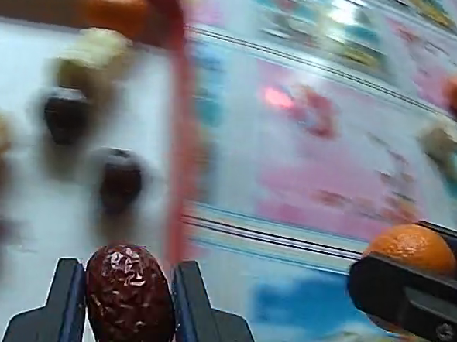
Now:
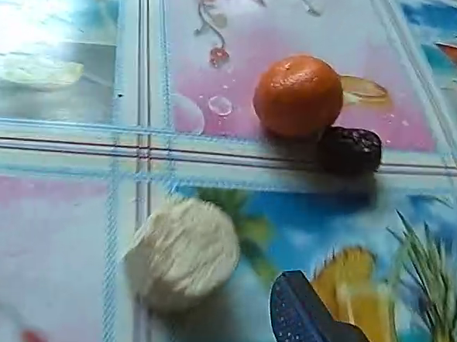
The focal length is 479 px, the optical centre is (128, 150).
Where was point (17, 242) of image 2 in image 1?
[377, 121]
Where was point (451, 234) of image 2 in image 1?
out of view
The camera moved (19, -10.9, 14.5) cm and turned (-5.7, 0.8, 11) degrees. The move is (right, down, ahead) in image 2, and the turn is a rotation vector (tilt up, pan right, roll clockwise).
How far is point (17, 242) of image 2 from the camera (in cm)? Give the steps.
Match in image 1: (377, 121)
Lens distortion: too large to triangulate
Depth by eye ≈ 14.6 cm
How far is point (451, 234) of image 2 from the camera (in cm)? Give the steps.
Match in image 1: out of view, so can't triangulate
Depth by eye ≈ 15.8 cm
